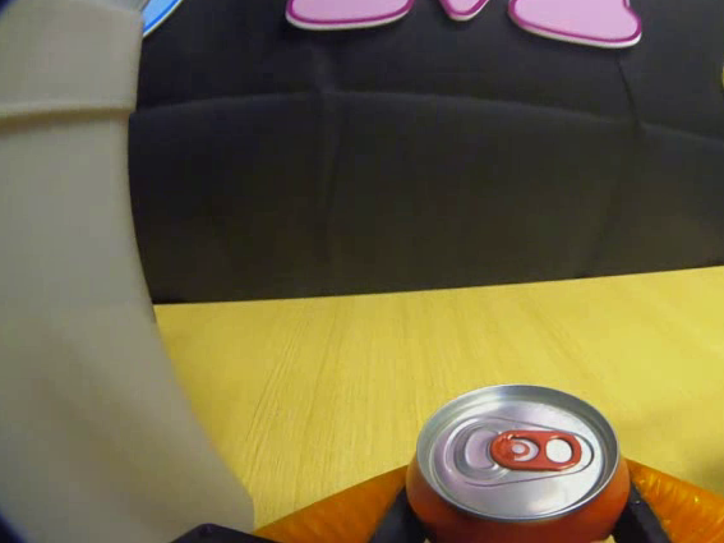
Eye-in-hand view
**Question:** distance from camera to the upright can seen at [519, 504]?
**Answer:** 8.2 centimeters

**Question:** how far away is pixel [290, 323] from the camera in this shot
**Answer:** 46.7 centimeters

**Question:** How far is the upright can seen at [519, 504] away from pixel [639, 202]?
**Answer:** 47.6 centimeters

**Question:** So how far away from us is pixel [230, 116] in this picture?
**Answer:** 37.5 centimeters

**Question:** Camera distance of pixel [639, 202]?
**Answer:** 41.1 centimeters

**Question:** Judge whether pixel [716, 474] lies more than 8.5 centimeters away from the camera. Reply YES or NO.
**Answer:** YES

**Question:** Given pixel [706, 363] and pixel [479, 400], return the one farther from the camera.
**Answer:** Pixel [706, 363]

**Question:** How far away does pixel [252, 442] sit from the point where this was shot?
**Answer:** 29.5 centimeters

